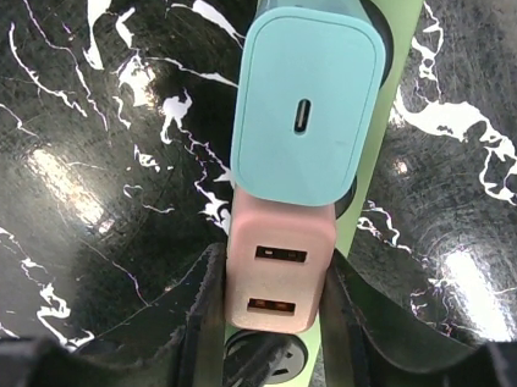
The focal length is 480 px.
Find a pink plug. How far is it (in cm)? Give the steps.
Pixel: (281, 243)
Edges: (228, 255), (327, 266)
Span in pixels = sqrt((327 - 228)**2 + (266 - 255)**2) = 100 px
Physical span ~ 2.5 cm
Distance from the camera = focal length * physical span / span in pixels = 480 * 2.5 / 100 = 12.0 cm
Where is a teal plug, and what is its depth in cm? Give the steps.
Pixel: (314, 54)
Edges: (240, 76), (372, 109)
Span in pixels = sqrt((372 - 240)**2 + (109 - 76)**2) = 136 px
Physical span ~ 2.9 cm
Distance from the camera = focal length * physical span / span in pixels = 480 * 2.9 / 136 = 10.2 cm
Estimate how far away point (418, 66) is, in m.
0.17
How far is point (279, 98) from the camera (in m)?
0.10
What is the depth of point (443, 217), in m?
0.20
